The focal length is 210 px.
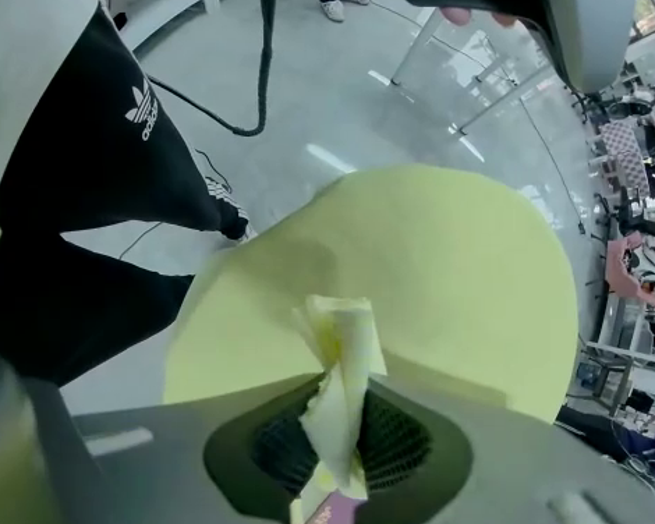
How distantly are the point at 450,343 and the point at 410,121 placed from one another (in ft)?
3.955

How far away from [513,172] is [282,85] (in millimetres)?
1559

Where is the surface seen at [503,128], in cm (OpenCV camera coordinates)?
(127.6, -100.7, 109.8)

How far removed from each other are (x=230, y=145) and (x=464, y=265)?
3.310ft

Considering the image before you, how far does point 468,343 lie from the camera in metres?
0.170

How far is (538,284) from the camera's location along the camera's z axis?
0.599 ft

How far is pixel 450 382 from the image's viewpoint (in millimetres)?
165

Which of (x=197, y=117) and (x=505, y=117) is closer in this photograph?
(x=197, y=117)

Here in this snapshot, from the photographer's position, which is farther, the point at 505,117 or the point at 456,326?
the point at 505,117

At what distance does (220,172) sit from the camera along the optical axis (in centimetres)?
82.0

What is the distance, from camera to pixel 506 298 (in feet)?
0.581

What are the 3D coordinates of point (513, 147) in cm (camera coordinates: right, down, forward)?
(135.3, -87.4, 110.5)

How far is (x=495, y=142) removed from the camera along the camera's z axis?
107.0 cm

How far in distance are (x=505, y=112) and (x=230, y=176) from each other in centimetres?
198.6

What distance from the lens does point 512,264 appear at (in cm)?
18.1

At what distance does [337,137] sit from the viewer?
902 millimetres

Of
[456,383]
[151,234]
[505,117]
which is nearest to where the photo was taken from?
[456,383]
